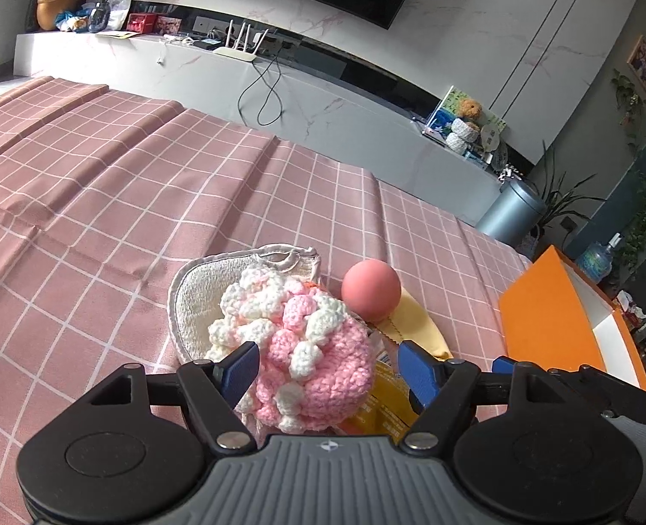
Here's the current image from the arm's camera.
Compute the depth of the yellow rag at pixel (417, 324) in camera coordinates. Give it in inches. Answer: 11.3 inches
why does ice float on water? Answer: Ice is less dense than liquid water because its molecules spread out as it freezes.
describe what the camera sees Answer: A black gripper with blue pads is in front of a small pile of soft and smooth items on a cloth-covered table, with a marble-look wall unit and a plant behind.
Checking: how far is the pink checked cloth at pixel (113, 191) from my camera right now in inches? Answer: 10.5 inches
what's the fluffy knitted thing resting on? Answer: It's resting on a pile of items, partly over a cream quilted pad, on the covered table.
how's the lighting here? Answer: bright and fairly even
